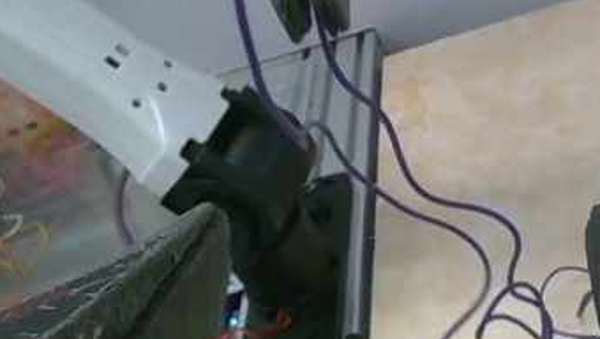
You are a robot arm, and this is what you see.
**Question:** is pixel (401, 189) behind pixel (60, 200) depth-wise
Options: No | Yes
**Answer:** No

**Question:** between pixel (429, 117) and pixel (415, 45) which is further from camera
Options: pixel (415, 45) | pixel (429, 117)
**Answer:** pixel (415, 45)

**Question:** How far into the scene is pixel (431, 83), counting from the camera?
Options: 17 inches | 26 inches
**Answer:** 26 inches

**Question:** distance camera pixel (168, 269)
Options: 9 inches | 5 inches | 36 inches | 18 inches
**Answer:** 5 inches

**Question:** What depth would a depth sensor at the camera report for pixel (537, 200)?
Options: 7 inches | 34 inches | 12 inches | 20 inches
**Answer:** 20 inches

